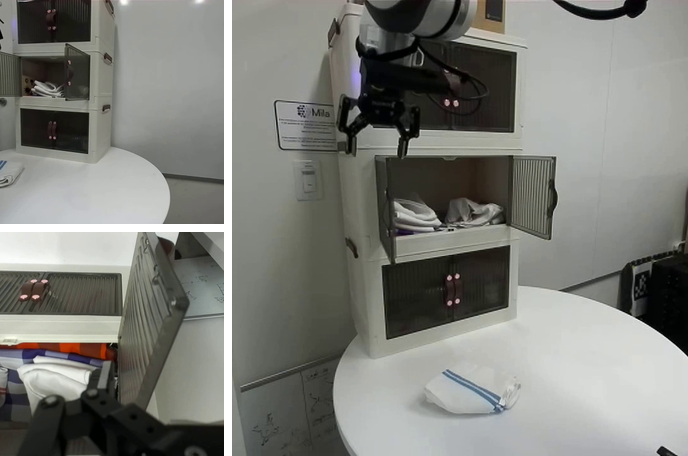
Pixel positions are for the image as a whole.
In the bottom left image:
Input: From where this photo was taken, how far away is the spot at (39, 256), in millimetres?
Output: I'd say 644 millimetres.
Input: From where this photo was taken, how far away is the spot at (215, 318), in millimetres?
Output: I'd say 943 millimetres.
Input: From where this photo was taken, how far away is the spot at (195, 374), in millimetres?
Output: I'd say 728 millimetres.
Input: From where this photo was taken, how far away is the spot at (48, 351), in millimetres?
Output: I'd say 429 millimetres.
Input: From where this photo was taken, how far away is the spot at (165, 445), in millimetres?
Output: I'd say 75 millimetres.
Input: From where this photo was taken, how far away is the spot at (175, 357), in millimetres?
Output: I'd say 793 millimetres.
